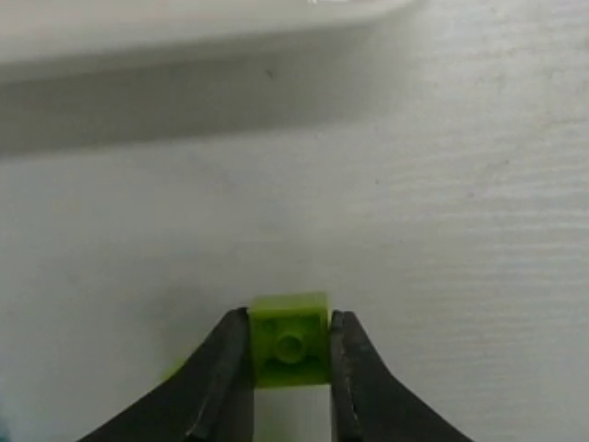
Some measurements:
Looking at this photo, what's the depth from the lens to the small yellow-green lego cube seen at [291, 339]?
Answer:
Estimated at 0.15 m.
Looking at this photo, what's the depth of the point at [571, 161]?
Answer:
Estimated at 0.17 m.
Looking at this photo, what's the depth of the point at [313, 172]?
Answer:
Estimated at 0.17 m.
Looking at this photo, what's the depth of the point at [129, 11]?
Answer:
Estimated at 0.17 m.
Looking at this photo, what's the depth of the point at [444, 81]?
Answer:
Estimated at 0.17 m.
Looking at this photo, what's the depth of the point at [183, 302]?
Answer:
Estimated at 0.18 m.
